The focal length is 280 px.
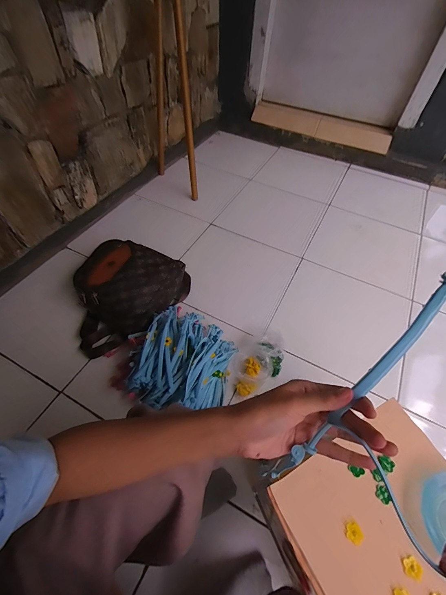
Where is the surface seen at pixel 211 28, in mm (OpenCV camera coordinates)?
(-51, -1187, 1242)

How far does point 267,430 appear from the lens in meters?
0.24

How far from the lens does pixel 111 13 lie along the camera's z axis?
0.84 meters

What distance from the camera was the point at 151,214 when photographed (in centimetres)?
112.6

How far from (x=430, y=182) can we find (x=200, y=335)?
54.09 inches

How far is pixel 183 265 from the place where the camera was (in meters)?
0.85

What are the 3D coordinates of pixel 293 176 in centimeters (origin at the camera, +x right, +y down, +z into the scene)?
(34.1, -58.3, 135.7)

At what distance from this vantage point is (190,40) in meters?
1.18

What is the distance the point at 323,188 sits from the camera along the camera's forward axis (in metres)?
1.29

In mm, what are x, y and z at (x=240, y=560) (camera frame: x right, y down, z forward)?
(33, 506, 543)

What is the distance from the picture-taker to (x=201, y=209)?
3.924 feet

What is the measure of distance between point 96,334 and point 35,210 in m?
0.45

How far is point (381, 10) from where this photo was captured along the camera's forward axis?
111.9cm

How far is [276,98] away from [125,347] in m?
1.49

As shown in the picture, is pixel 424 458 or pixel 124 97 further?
pixel 124 97

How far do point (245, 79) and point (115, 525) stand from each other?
174.1 cm

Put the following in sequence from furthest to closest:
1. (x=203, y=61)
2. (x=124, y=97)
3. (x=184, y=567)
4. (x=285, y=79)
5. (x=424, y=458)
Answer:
(x=285, y=79)
(x=203, y=61)
(x=124, y=97)
(x=184, y=567)
(x=424, y=458)

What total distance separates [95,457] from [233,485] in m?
0.44

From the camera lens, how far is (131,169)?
113.8 centimetres

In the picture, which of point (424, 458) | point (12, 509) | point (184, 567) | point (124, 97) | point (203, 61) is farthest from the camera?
point (203, 61)

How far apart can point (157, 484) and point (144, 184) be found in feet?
3.85

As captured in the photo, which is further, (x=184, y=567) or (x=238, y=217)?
(x=238, y=217)

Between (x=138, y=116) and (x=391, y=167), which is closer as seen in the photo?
(x=138, y=116)
